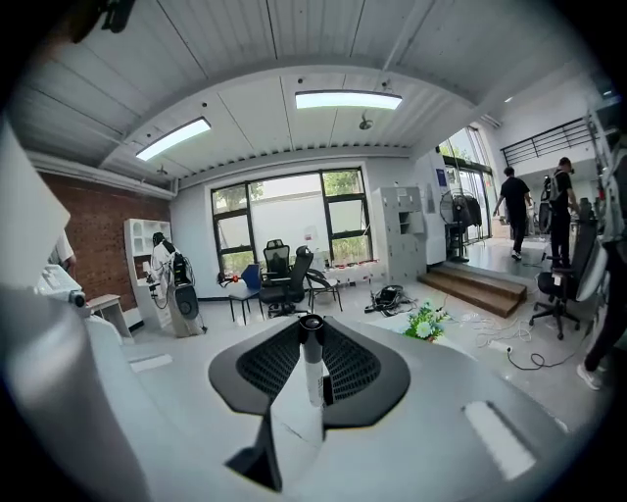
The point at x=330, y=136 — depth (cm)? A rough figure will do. 232
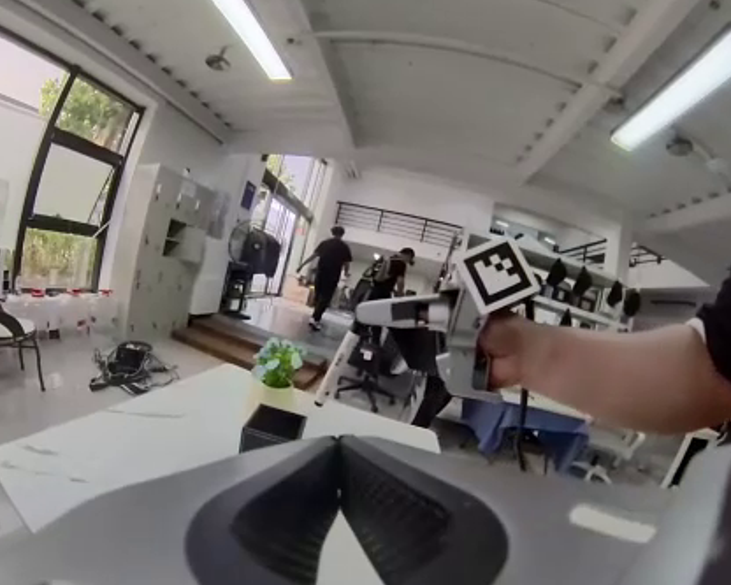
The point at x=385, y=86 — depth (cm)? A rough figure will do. 206
